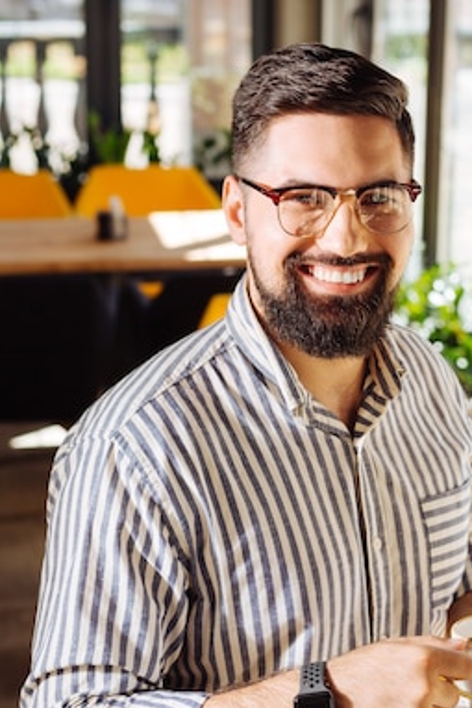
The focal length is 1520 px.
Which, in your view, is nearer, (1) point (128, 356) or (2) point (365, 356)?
(2) point (365, 356)

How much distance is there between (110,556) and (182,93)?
714 centimetres

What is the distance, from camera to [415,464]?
1707 mm

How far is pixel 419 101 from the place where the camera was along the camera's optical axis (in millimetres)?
6603

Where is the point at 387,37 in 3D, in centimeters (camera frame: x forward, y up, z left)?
(708, 148, -71)

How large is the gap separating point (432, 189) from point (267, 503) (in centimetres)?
520

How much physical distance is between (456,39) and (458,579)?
4.72 m

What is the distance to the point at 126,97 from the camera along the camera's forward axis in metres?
8.41

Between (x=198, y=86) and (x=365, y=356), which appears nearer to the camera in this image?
(x=365, y=356)

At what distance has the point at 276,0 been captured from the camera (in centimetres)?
818

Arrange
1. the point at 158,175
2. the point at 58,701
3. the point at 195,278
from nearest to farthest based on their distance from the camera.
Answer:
the point at 58,701
the point at 195,278
the point at 158,175

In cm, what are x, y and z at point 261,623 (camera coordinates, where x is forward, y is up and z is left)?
(154, -27, -3)

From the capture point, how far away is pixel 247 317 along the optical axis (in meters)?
1.61

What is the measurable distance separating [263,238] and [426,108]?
200 inches

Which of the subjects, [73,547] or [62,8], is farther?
[62,8]

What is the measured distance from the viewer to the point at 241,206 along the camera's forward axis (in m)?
1.63

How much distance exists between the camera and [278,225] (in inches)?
61.0

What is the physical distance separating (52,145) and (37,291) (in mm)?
3303

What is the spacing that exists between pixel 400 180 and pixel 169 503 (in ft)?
1.33

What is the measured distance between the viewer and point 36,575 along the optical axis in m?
4.99

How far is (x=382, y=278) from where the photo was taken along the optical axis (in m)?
1.57

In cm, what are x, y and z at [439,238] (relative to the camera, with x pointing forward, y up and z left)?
(662, 50, -89)

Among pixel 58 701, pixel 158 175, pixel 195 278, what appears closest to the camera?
pixel 58 701
